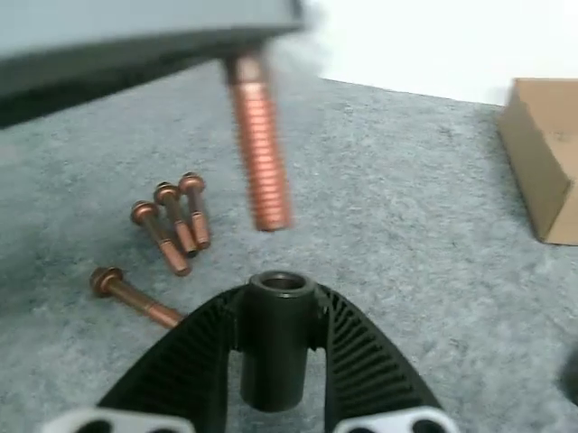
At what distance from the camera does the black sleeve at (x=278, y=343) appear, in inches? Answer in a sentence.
The camera sees the black sleeve at (x=278, y=343) at a depth of 4.1 inches.

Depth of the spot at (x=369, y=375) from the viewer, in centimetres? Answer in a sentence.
The spot at (x=369, y=375) has a depth from the camera of 8.5 centimetres.

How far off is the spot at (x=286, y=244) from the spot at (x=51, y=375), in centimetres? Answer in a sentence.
In the real scene, the spot at (x=51, y=375) and the spot at (x=286, y=244) are separated by 15.6 centimetres, point to point.

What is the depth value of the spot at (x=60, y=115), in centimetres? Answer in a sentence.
The range from the camera to the spot at (x=60, y=115) is 45.6 centimetres.

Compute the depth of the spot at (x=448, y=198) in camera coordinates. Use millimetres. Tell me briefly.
The spot at (x=448, y=198) sits 319 millimetres from the camera.

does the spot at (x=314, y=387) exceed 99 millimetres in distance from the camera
yep

